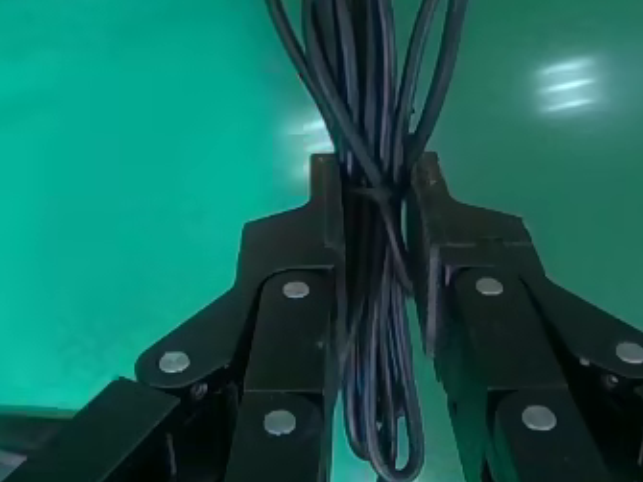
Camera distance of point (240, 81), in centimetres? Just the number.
42.9

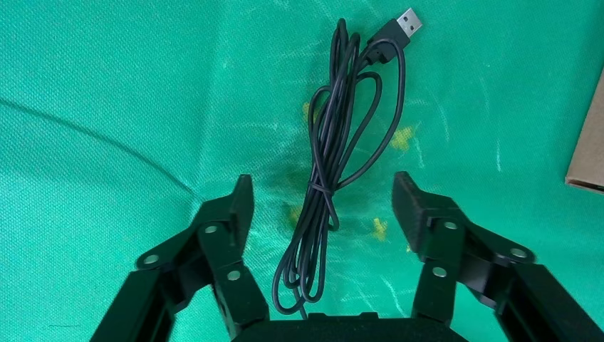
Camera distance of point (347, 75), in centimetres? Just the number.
15.2

